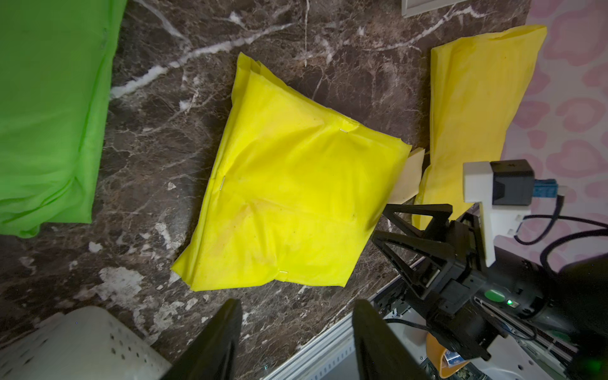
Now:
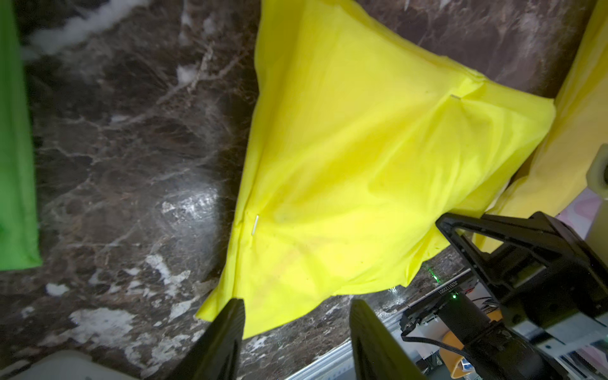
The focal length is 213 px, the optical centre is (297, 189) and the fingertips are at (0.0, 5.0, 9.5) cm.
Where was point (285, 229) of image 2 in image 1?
[240, 188]
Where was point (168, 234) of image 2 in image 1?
[171, 207]
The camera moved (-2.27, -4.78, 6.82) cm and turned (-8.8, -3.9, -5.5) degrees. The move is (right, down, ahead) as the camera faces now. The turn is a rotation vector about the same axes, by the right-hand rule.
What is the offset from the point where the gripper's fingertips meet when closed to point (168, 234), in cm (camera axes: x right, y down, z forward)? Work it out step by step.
Match in image 1: (171, 207)
Lens distortion: small
With the camera's turn undone = (171, 207) rotated by (8.8, 3.9, 5.5) degrees = (190, 163)
Parallax in y = 163 - 234 = -71 px
Pixels from centre = 163 - 189 = -26 px
Depth = (focal length * move down - pixels from centre * move ahead) / parallax = (213 * (-4.78) - (-26) * 6.82) / (-71) = (-1018.14 - (-177.32)) / (-71) = -840.82 / (-71) = 11.8 cm
Right of the camera = (x - centre x) * depth / focal length = (168 - 297) * 11.8 / 213 = -7.1 cm
Down from the camera = (y - centre y) * depth / focal length = (234 - 189) * 11.8 / 213 = 2.5 cm
Offset = (right, down, depth) - fingertips = (-7.1, 2.5, 11.8) - (0.0, 5.0, 9.5) = (-7.1, -2.5, 2.3) cm
Between the fingers? no
